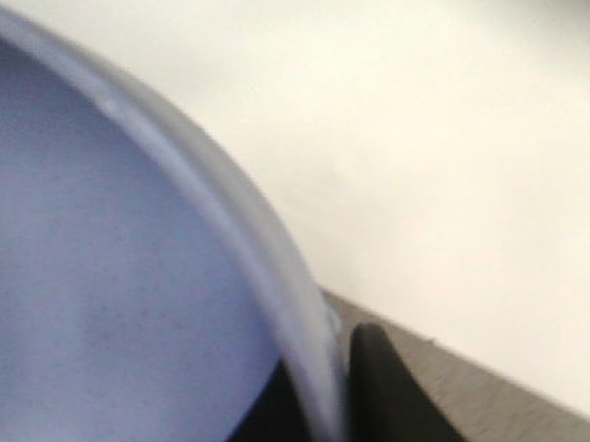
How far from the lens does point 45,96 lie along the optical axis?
149 mm

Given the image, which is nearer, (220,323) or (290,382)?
(290,382)

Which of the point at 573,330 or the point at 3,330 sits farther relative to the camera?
the point at 573,330

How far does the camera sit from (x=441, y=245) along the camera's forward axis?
43.1 centimetres

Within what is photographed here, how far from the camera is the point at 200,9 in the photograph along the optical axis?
33.5cm

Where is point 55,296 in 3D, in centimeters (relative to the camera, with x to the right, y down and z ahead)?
(-5.6, 1.8, 16.9)

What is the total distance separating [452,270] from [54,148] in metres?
0.333

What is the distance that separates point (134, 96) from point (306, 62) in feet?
0.704

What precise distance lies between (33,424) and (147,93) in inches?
3.27

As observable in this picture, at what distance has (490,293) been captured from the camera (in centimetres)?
45.7

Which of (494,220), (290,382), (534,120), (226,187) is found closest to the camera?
(290,382)

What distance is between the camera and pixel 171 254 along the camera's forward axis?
0.161 m

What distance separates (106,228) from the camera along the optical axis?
0.536ft

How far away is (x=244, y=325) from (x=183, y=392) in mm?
22

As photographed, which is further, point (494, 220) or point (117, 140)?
point (494, 220)

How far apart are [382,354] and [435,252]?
343 mm

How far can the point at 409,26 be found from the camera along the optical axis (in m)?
0.321

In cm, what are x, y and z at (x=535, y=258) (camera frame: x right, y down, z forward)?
(15.0, 2.3, 42.4)

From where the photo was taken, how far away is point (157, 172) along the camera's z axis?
15.5cm

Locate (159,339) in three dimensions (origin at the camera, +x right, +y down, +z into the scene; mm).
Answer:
(-31, 27, 163)

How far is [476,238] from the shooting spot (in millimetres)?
420

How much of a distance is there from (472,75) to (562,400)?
315 mm

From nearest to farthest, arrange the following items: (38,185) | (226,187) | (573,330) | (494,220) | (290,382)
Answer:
(290,382) < (226,187) < (38,185) < (494,220) < (573,330)
